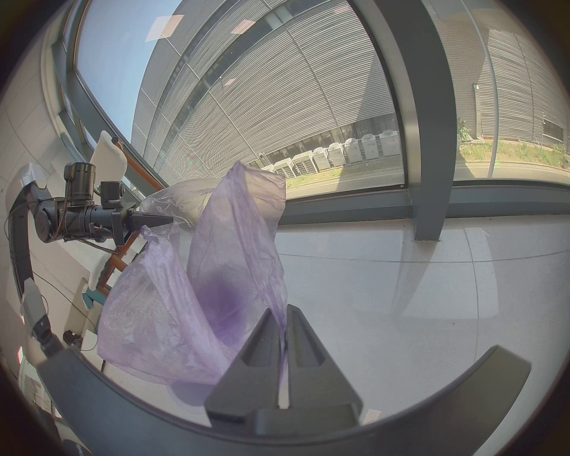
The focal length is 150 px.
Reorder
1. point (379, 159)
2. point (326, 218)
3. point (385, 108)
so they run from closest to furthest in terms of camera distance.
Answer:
point (385, 108) → point (379, 159) → point (326, 218)

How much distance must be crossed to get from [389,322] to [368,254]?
177 millimetres

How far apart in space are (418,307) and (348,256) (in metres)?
0.216

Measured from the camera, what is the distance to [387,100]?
9.57 inches

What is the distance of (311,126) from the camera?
38.0 centimetres

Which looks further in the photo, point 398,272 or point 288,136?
point 288,136

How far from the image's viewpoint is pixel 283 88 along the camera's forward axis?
31.7cm

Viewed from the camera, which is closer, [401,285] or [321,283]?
[401,285]

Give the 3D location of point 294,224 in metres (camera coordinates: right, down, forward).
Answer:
(0.040, -0.016, 0.602)

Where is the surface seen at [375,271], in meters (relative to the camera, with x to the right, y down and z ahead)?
(0.224, 0.105, 0.337)

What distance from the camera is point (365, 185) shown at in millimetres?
447

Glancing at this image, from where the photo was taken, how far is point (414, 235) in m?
0.322

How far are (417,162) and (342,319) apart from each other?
0.357 metres

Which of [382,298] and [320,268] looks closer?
[382,298]

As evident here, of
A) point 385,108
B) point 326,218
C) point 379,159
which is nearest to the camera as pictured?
point 385,108

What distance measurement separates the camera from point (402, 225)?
363mm

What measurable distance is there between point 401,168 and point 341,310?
0.406 meters

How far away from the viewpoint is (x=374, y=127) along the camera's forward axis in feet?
1.012

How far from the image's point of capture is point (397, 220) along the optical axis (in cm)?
37.9

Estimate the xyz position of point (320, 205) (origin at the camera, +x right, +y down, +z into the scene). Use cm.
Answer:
(12.4, -7.9, 52.1)

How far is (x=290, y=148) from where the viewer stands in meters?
0.466

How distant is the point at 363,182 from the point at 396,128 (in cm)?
18.9

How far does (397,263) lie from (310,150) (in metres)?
0.400
